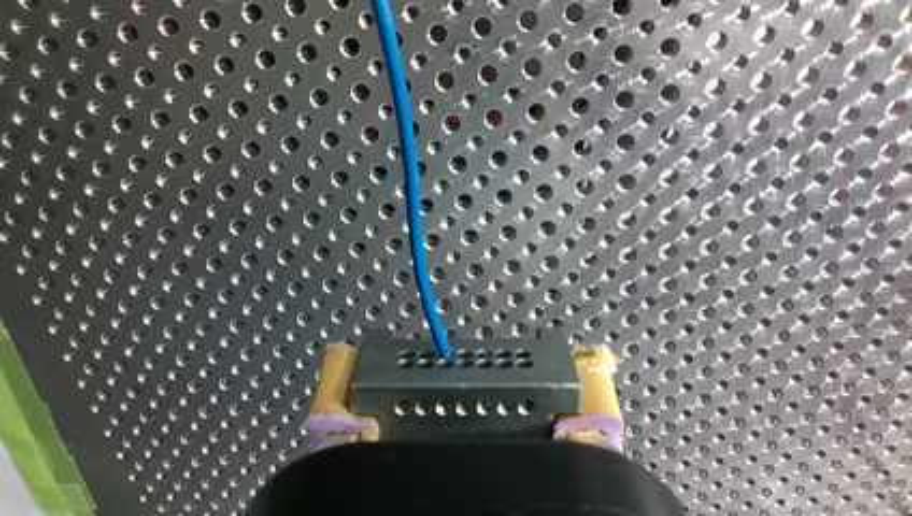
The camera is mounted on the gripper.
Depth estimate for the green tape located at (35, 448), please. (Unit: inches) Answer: About 16.9in
